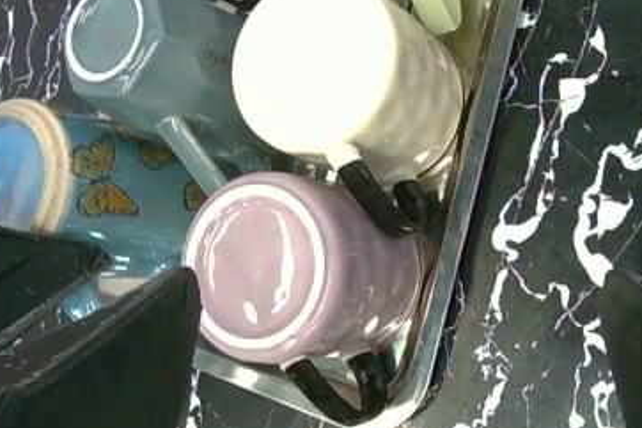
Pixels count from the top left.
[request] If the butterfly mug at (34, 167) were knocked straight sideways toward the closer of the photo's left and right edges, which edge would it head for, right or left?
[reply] left
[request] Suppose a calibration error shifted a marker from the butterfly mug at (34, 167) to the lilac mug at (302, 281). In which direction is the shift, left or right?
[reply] right
